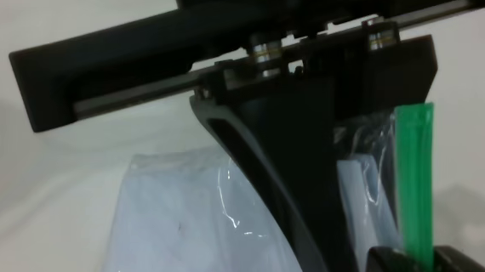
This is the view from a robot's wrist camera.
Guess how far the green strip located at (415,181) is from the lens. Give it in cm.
11.4 cm
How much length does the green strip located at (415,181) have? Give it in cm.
3.4 cm
